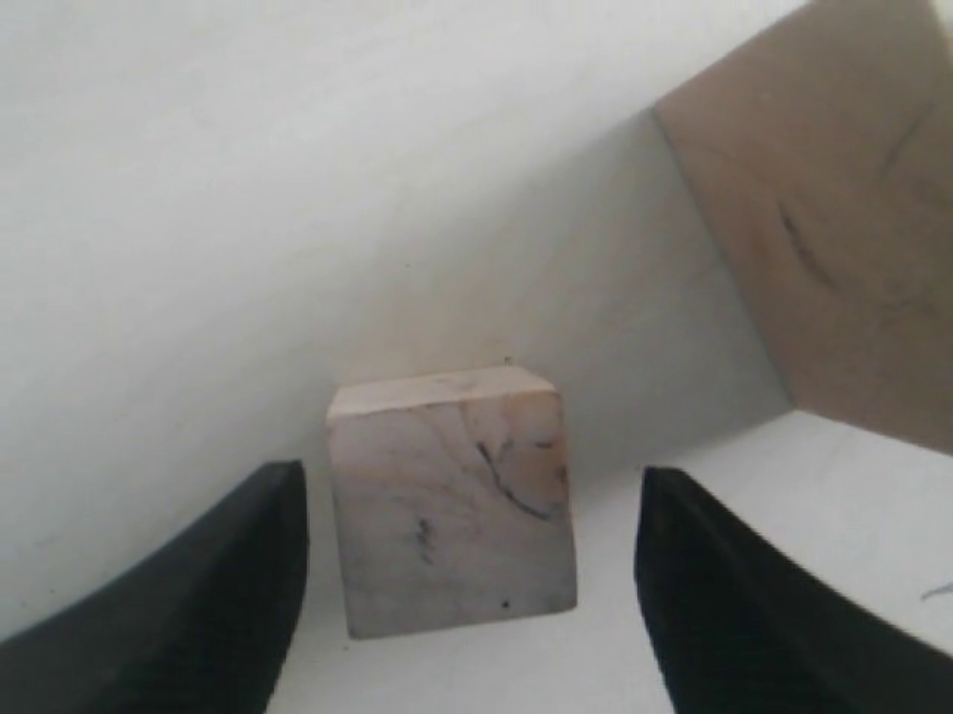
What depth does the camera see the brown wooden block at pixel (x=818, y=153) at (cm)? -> 11.9 cm.
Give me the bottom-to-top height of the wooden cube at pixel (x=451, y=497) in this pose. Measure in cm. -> 3.9 cm.
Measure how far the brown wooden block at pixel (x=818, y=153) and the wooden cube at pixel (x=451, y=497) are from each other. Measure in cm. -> 8.2 cm.
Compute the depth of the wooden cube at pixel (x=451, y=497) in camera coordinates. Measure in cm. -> 12.4 cm.
